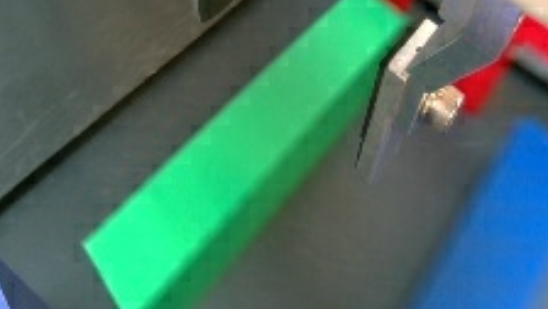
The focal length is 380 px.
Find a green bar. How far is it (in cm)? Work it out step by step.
Location: (182, 231)
Opposite edges: (115, 300), (385, 5)
Size in the image = sqrt((385 - 115)**2 + (300 - 5)**2) = 400 px
Actual size ~ 19.5 cm
Distance from the camera = focal length * actual size / size in the image = 380 * 19.5 / 400 = 18.5 cm
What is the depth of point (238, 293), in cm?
19.5
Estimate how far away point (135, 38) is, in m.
0.243
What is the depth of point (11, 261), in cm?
20.0
